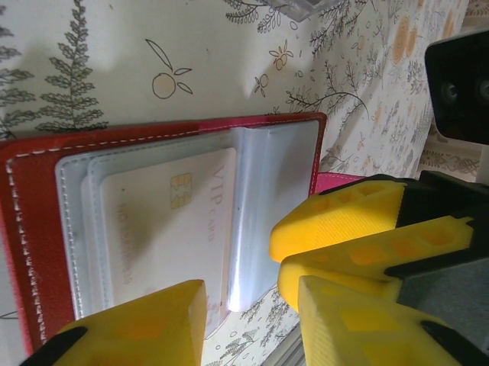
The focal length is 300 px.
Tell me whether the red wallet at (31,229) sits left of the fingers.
Yes
